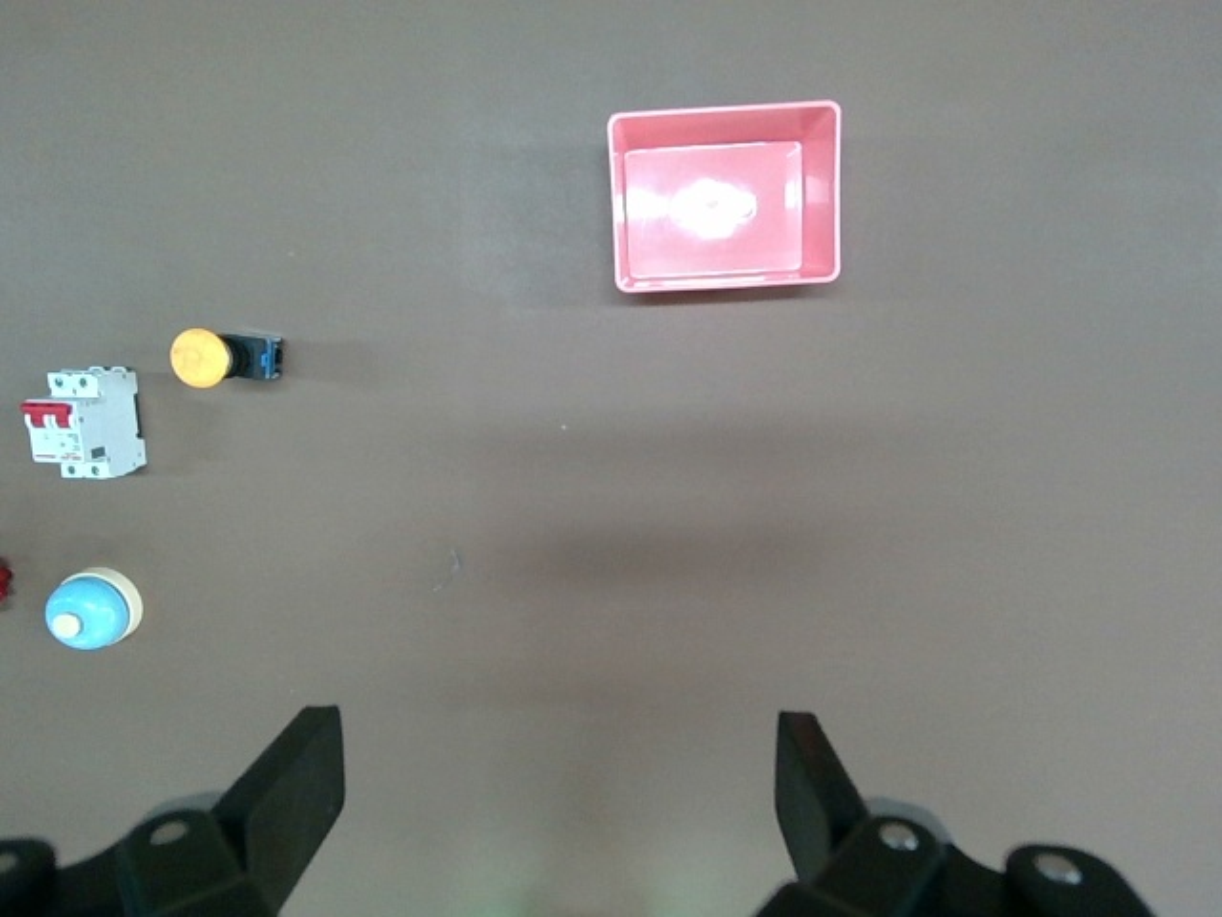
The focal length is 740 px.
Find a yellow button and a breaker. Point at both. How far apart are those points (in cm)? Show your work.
Yellow button: at (201, 358), depth ~ 48.3 cm
Breaker: at (83, 428), depth ~ 51.3 cm
Offset in the image plane ~ 11.0 cm
Depth offset = 51.3 - 48.3 = 3.0 cm
Total distance = sqrt(offset in the image plane**2 + depth offset**2) = sqrt(11.0**2 + 3.0**2) = 11.4 cm
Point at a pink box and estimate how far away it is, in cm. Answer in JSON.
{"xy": [722, 191], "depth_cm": 52.9}
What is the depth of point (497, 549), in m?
0.589
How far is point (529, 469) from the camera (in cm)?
57.5
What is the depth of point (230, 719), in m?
0.626
